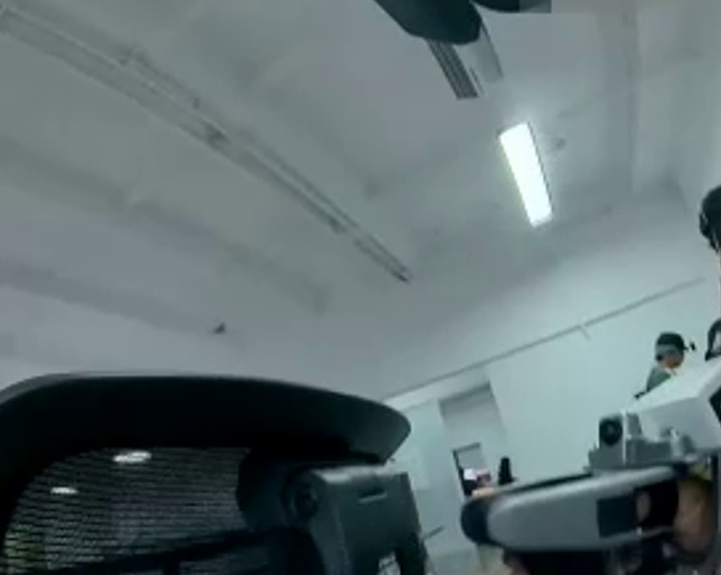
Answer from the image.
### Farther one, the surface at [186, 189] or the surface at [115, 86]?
The surface at [186, 189]

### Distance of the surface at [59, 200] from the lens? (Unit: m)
Around 2.98 m

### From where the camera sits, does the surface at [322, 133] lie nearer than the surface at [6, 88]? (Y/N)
N

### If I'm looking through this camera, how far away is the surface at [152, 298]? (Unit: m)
Around 4.44 m

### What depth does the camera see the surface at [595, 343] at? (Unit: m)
Around 4.59 m

